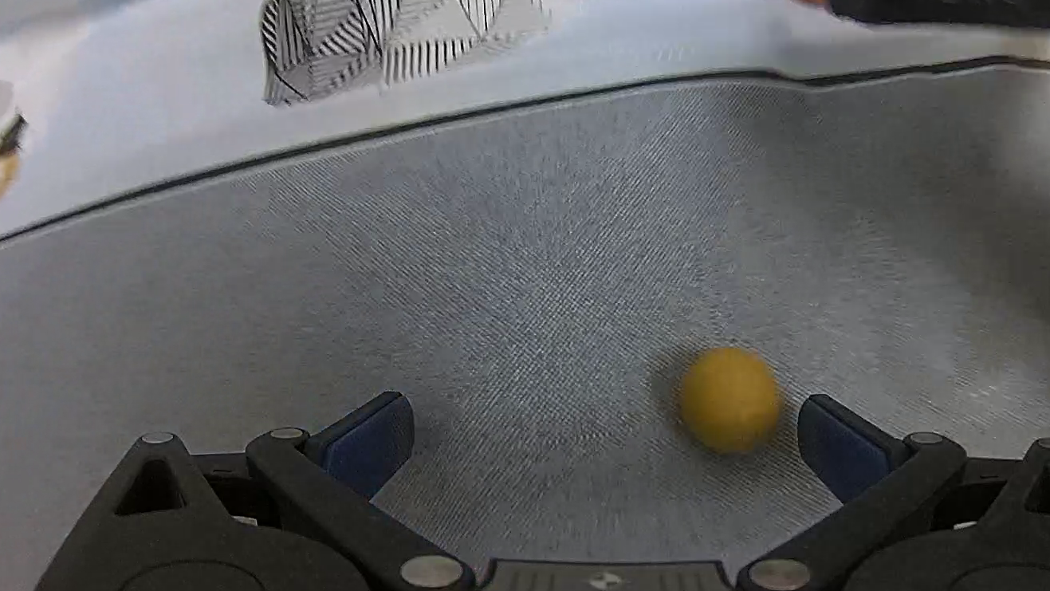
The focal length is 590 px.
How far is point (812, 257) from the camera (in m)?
0.173
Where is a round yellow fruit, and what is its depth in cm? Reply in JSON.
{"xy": [729, 397], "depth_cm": 14.0}
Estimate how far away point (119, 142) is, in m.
0.196
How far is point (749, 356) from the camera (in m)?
0.149
